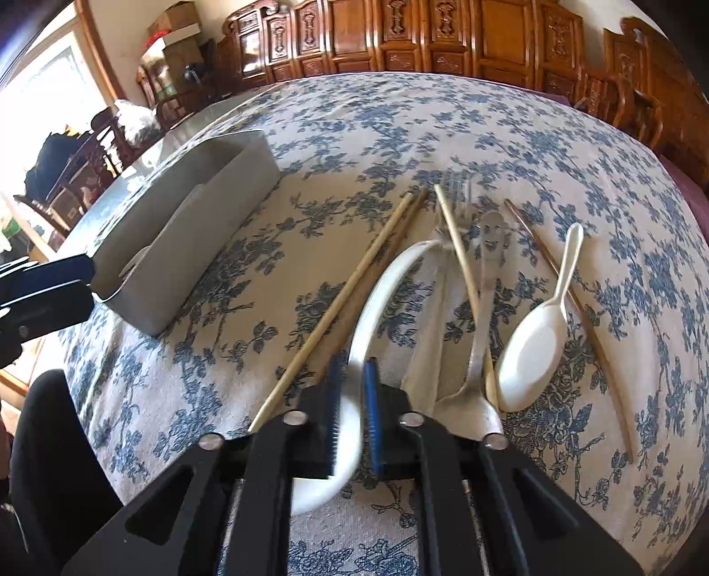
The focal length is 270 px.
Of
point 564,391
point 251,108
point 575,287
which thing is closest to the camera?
point 564,391

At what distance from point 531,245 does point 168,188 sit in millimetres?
353

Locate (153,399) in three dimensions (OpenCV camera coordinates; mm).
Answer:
(-141, 71, 145)

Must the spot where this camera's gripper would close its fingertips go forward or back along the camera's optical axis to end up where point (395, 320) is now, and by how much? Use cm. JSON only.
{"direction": "forward", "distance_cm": 2.0}

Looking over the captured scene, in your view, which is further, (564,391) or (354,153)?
(354,153)

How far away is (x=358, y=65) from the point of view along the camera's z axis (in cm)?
96.0

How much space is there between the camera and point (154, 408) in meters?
0.141

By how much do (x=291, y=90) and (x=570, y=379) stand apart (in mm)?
727

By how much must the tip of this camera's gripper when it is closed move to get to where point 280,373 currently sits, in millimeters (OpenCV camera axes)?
(-41, 4, 14)

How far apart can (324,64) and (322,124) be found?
1.203 metres

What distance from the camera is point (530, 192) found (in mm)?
188

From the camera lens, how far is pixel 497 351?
128mm

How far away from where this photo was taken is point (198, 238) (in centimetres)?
18.2

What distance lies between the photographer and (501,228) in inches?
6.70

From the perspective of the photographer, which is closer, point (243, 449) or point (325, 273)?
point (243, 449)

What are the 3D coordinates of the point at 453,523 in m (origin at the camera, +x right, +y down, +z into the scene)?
(0.021, 0.047, 0.040)

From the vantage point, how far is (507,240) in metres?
0.165

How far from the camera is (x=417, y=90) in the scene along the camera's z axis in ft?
1.209

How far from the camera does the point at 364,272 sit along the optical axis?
6.67 inches

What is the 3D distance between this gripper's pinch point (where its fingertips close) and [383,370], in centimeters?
1.6

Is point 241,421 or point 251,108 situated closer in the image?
point 241,421

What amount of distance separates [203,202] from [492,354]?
21.8 cm

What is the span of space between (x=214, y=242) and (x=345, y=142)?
0.605 ft

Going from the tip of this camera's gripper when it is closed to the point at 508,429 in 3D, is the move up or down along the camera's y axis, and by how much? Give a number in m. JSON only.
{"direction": "down", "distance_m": 0.026}

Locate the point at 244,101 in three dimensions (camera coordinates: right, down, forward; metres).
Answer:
(-0.296, -0.539, 0.556)

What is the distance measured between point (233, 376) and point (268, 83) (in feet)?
5.872

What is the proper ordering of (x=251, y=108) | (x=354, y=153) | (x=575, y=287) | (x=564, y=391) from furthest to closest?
(x=251, y=108) → (x=354, y=153) → (x=575, y=287) → (x=564, y=391)
